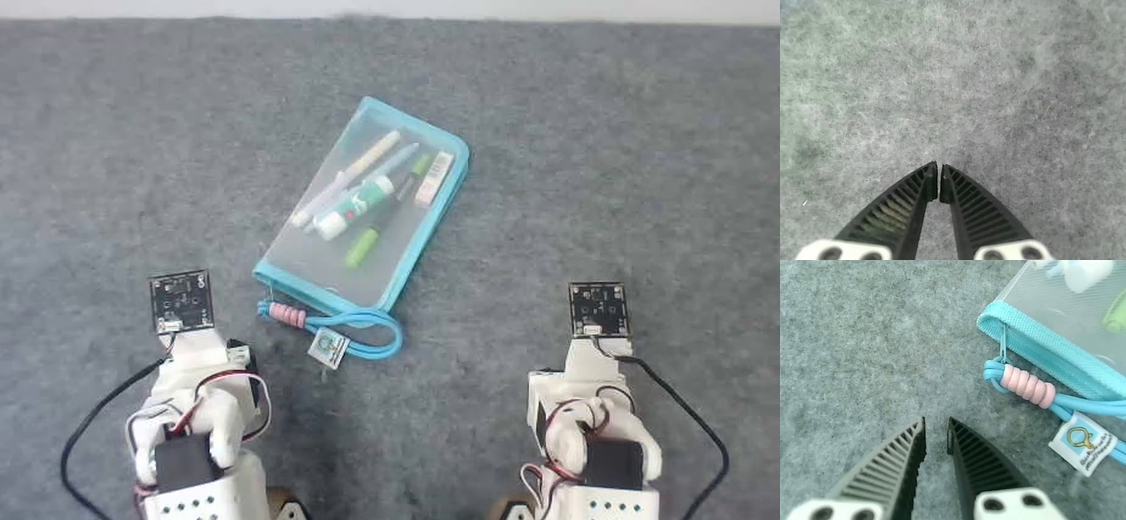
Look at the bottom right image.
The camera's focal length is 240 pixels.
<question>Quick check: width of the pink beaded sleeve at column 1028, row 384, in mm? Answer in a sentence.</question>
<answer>The pink beaded sleeve at column 1028, row 384 is roughly 14 mm across.</answer>
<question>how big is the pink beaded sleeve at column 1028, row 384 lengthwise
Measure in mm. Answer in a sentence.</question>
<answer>Based on the photo, the length of the pink beaded sleeve at column 1028, row 384 is estimated at 32 mm.</answer>
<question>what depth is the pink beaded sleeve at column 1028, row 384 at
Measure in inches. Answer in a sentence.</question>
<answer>The range from the camera to the pink beaded sleeve at column 1028, row 384 is 6 in.</answer>
